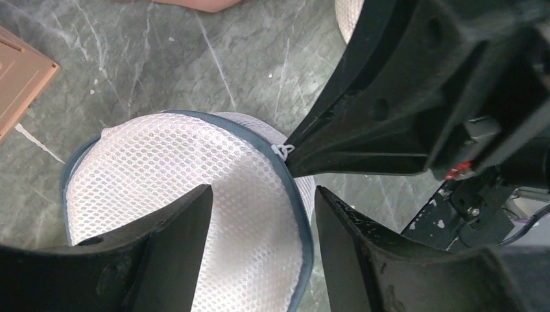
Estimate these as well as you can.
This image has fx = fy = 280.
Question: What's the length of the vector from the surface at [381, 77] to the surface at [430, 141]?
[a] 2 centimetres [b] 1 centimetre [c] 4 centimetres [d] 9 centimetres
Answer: [c]

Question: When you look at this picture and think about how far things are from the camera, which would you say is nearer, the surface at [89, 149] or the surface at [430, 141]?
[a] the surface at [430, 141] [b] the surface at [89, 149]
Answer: [a]

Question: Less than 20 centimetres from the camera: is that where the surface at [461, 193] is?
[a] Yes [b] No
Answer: [b]

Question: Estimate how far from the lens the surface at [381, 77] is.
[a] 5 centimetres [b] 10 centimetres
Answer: [b]

